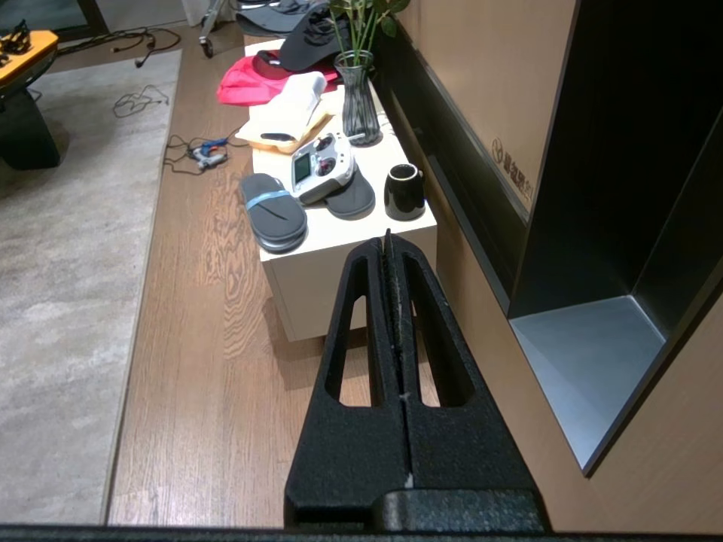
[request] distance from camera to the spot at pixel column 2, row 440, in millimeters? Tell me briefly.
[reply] The range from the camera to the spot at pixel column 2, row 440 is 1193 millimeters.
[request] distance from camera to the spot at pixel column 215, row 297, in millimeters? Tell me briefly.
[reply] The range from the camera to the spot at pixel column 215, row 297 is 1466 millimeters.
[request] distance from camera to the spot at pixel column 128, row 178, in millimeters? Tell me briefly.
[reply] The range from the camera to the spot at pixel column 128, row 178 is 1937 millimeters.
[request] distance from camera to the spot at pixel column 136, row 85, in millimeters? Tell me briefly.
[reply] The range from the camera to the spot at pixel column 136, row 85 is 2493 millimeters.
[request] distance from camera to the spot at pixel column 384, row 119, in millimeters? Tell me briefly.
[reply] The range from the camera to the spot at pixel column 384, row 119 is 1312 millimeters.
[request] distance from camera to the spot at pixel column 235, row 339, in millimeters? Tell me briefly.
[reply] The range from the camera to the spot at pixel column 235, row 339 is 1354 millimeters.
